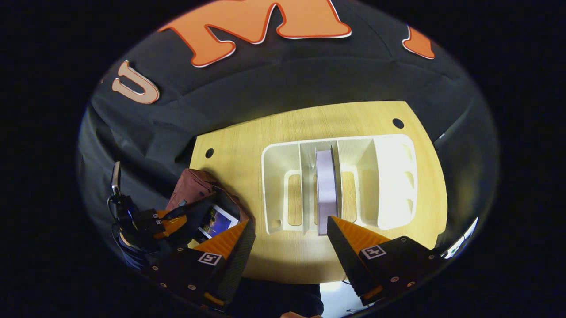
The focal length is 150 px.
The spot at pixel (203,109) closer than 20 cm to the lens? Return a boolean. false
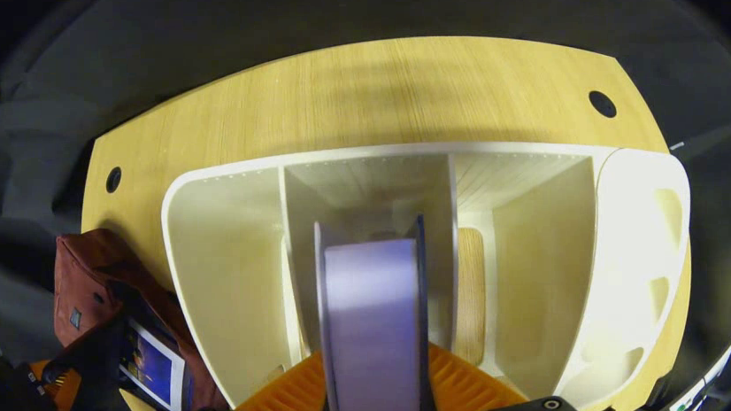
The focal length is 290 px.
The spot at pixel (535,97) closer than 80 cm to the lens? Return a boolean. true
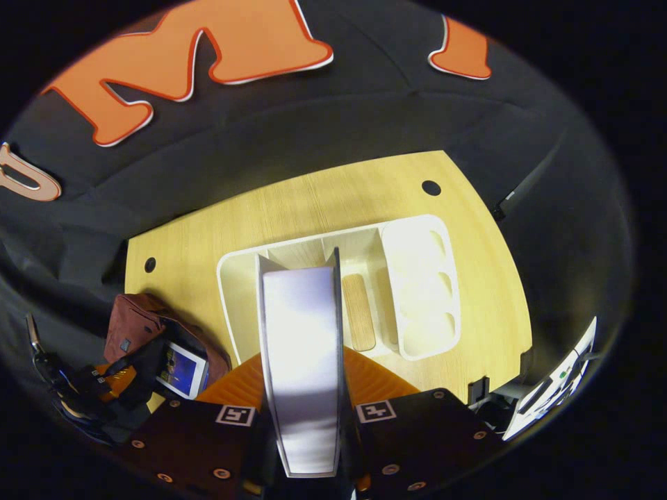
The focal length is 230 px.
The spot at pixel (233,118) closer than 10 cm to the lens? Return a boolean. false
